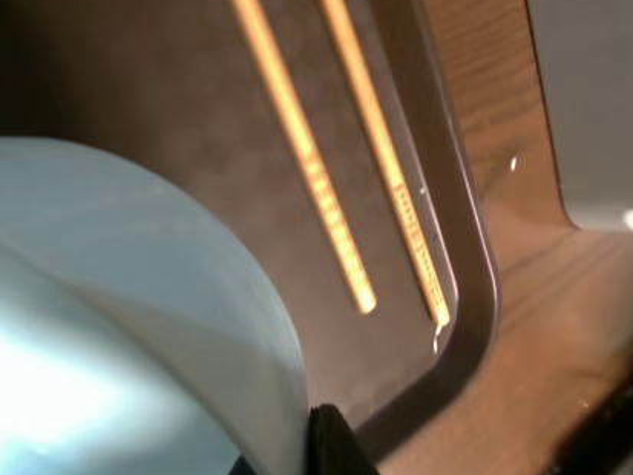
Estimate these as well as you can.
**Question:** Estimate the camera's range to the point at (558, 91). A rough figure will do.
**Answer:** roughly 25cm

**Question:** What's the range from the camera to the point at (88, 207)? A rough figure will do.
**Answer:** roughly 8cm

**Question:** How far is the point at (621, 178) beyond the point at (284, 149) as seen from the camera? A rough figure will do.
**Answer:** roughly 6cm

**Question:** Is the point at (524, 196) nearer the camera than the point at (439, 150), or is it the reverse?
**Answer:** the point at (439, 150)

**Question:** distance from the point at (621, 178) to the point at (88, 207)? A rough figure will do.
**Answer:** roughly 25cm

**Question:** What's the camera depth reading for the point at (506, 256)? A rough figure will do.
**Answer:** roughly 26cm

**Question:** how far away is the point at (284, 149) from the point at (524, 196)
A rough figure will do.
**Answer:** roughly 14cm

